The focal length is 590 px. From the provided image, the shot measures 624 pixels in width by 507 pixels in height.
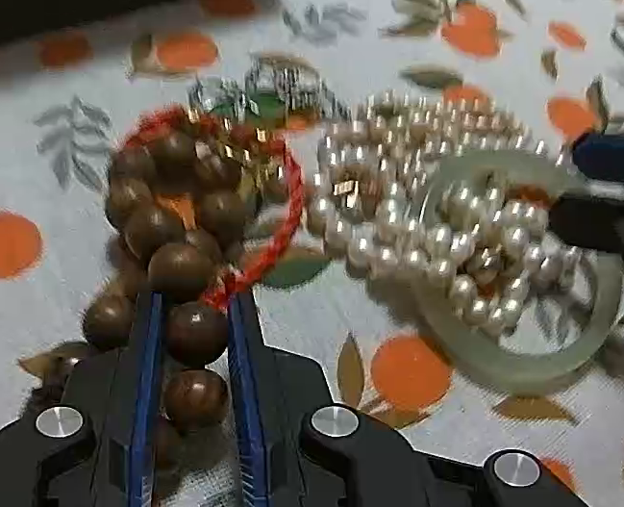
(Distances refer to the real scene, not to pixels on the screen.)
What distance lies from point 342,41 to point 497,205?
0.297 feet

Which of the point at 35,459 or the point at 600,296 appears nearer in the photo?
the point at 35,459

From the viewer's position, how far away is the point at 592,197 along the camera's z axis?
0.153 metres

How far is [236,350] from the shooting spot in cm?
10.4

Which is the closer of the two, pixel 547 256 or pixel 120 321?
pixel 120 321

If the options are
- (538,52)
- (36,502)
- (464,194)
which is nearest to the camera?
(36,502)

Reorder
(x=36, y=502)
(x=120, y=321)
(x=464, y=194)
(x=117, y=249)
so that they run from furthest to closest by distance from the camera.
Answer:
(x=464, y=194)
(x=117, y=249)
(x=120, y=321)
(x=36, y=502)

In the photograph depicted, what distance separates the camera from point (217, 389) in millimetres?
118

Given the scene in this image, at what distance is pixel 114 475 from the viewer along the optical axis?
2.89 inches

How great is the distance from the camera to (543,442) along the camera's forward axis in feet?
0.475

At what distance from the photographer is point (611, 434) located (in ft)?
0.490

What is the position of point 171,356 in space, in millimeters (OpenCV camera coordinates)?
(-29, 22, 120)

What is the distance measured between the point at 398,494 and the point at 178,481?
6.7 centimetres

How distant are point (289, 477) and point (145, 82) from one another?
0.480ft

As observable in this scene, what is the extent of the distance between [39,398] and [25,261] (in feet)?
0.130

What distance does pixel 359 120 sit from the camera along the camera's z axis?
0.192 metres

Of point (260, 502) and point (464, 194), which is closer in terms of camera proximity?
point (260, 502)

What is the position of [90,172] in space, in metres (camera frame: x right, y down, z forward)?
(-0.063, -0.023, 0.160)

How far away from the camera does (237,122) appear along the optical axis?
0.179 m

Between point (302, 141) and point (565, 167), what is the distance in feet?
0.328

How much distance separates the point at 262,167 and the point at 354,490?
114 mm

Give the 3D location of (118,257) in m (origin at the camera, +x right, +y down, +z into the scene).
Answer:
(-0.050, 0.002, 0.148)

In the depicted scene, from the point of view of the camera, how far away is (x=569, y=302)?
17.1 centimetres
